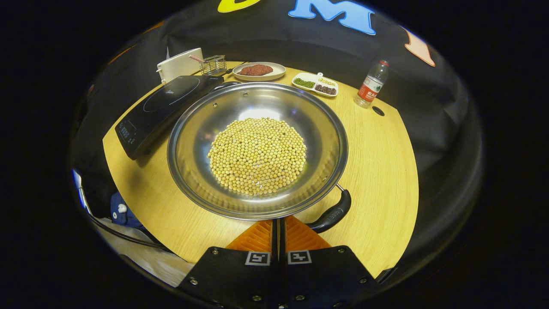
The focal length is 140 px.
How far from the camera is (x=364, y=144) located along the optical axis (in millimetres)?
288

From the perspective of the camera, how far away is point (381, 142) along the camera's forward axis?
0.30 meters

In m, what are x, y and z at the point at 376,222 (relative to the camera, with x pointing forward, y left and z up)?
(0.185, -0.196, -0.143)

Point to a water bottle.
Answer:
[369, 86]

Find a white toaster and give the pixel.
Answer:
(180, 64)

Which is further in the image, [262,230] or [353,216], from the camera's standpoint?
[353,216]

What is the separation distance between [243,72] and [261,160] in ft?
1.42

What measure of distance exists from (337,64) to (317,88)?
21.7cm

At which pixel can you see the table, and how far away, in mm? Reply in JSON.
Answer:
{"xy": [377, 171], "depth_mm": 247}

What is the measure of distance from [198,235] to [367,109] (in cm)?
59.4

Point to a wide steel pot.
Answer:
(317, 124)

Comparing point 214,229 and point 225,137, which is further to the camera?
point 225,137

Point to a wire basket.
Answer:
[213, 64]

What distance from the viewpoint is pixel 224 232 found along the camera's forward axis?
167 millimetres

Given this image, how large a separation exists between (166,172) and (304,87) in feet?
1.50

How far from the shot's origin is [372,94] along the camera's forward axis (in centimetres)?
31.3

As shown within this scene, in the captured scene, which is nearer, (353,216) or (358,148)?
(353,216)

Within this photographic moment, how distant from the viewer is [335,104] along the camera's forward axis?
367 mm

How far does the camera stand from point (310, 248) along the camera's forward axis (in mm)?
76

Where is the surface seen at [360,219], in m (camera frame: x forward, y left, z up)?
(0.191, -0.155, -0.128)

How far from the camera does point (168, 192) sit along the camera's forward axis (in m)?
0.19

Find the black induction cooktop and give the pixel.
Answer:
(158, 107)

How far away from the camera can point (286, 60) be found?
48.2 cm
